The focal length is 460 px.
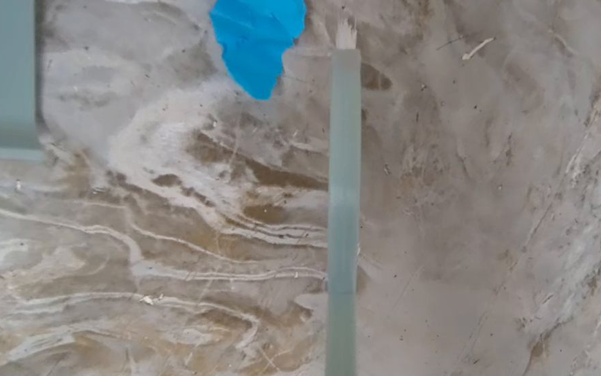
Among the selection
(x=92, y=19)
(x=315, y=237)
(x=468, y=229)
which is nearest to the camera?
(x=92, y=19)

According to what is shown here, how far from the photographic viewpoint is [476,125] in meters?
0.227

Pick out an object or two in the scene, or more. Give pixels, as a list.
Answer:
- thin grey-green brush [343, 260]

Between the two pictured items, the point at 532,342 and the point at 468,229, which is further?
the point at 532,342

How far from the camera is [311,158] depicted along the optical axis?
0.201m

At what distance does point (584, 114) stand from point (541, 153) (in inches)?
1.33

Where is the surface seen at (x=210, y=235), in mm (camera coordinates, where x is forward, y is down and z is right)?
(194, 19, -37)

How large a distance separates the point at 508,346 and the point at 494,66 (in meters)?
0.181

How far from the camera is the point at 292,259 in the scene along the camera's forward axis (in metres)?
0.212

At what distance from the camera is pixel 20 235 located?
6.66 inches

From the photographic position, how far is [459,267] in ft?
0.833

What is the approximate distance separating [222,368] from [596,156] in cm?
24.5

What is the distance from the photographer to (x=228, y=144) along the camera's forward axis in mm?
186

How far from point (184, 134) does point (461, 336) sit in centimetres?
20.2

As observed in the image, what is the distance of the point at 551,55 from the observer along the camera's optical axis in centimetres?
23.2

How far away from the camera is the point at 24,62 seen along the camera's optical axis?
6.14 inches

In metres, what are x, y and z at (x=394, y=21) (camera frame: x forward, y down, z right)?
(0.195, -0.064, 0.040)

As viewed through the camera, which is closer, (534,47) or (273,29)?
(273,29)
